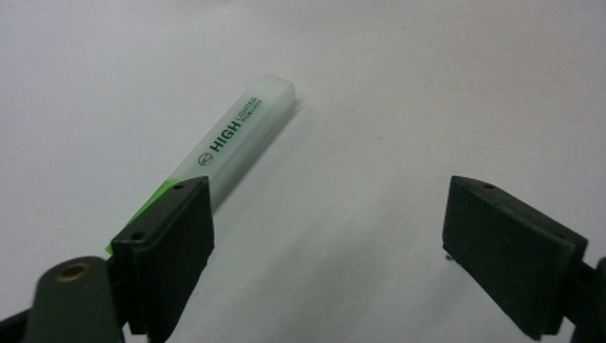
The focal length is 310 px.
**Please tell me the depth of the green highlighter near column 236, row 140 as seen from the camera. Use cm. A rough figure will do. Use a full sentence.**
From the lens, the green highlighter near column 236, row 140 is about 16 centimeters away.

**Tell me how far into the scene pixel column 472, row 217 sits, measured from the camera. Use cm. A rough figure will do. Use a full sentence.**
Seen from the camera, pixel column 472, row 217 lies at a depth of 9 centimeters.

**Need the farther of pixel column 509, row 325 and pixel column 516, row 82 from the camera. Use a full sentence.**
In this photo, of pixel column 509, row 325 and pixel column 516, row 82, the more distant one is pixel column 516, row 82.

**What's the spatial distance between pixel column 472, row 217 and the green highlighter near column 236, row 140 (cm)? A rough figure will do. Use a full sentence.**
Pixel column 472, row 217 and the green highlighter near column 236, row 140 sit about 12 centimeters from each other.

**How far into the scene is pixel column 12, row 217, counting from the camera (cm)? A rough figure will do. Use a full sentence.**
Pixel column 12, row 217 sits 16 centimeters from the camera.

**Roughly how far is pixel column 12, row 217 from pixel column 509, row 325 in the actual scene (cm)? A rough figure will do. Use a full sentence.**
The 3D distance between pixel column 12, row 217 and pixel column 509, row 325 comes to 24 centimeters.

